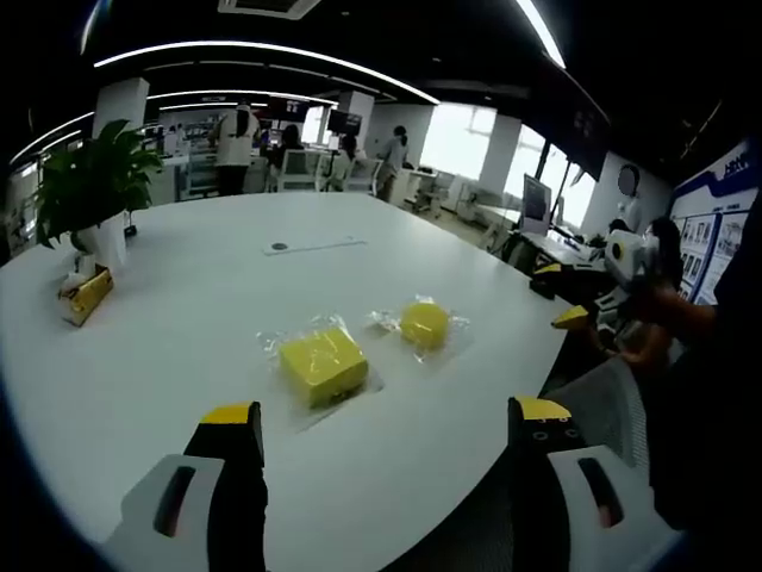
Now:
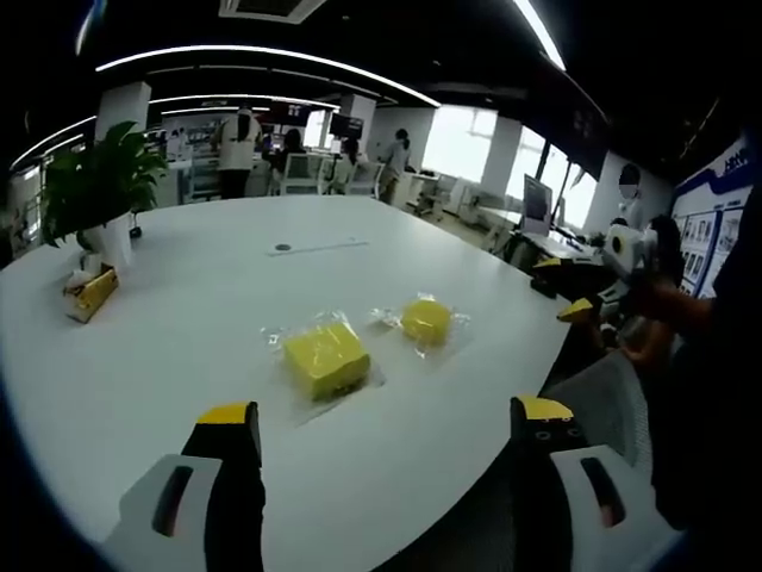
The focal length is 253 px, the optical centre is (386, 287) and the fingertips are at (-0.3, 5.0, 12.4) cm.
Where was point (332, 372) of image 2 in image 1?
[330, 379]
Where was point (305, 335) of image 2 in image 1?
[302, 340]
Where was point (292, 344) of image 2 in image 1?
[288, 350]
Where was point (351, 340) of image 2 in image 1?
[349, 345]
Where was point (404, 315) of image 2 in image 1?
[402, 318]
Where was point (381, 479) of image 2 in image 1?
[380, 486]
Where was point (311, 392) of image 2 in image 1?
[308, 400]
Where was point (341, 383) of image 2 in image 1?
[338, 389]
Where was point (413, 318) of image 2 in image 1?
[412, 322]
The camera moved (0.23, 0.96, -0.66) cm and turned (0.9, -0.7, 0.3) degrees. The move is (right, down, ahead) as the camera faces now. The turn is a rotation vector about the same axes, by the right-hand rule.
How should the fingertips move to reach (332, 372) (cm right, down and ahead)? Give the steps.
In image 1: (330, 379)
Lens distortion: too large to triangulate
Estimated depth ≈ 25.7 cm
Right of the camera ≈ -5.7 cm
Down from the camera ≈ 9.2 cm
Offset = (right, down, depth) - fingertips = (-5.7, 9.2, 25.7) - (-0.3, 5.0, 12.4) = (-5.4, 4.2, 13.3) cm
Between the fingers? no
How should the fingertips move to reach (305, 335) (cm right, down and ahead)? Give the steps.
In image 1: (302, 340)
Lens distortion: small
With the camera's turn undone = (302, 340) rotated by (-0.9, 0.7, -0.3) degrees = (305, 344)
Shift in y = 344 - 335 = 9 px, too small to triangulate
Estimated depth ≈ 29.6 cm
Right of the camera ≈ -9.9 cm
Down from the camera ≈ 6.0 cm
Offset = (right, down, depth) - fingertips = (-9.9, 6.0, 29.6) - (-0.3, 5.0, 12.4) = (-9.6, 1.0, 17.2) cm
Between the fingers? no
